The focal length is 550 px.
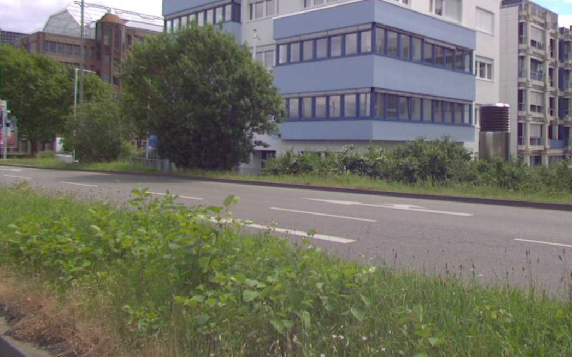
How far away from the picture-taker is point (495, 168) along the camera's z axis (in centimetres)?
2019

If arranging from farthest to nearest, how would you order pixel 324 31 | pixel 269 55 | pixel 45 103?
pixel 45 103 → pixel 269 55 → pixel 324 31

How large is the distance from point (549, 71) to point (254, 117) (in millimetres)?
54376

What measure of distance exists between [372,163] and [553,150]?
47.0m

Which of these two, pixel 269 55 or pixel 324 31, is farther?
pixel 269 55

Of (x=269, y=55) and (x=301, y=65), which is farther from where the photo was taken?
(x=269, y=55)

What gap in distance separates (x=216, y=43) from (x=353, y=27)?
12.5 meters

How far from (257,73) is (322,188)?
7909 millimetres

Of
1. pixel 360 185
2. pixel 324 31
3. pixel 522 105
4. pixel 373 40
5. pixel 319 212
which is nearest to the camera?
pixel 319 212

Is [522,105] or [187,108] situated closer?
[187,108]

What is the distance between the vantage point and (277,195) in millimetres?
15018

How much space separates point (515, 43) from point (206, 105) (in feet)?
144

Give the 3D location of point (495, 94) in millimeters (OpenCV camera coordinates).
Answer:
(16743, -6435, 41383)

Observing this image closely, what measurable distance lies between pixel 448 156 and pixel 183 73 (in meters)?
10.8

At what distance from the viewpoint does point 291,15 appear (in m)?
36.7

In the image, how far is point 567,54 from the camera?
62.2 metres

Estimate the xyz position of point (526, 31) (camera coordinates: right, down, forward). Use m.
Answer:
(25.59, -15.16, 54.15)

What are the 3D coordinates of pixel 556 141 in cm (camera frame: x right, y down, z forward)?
(3277, -415, 6201)

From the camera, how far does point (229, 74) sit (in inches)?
828

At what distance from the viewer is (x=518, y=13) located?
53785 mm

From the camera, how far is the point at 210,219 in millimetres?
10566

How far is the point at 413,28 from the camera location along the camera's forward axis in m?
32.4

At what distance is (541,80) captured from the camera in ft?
191
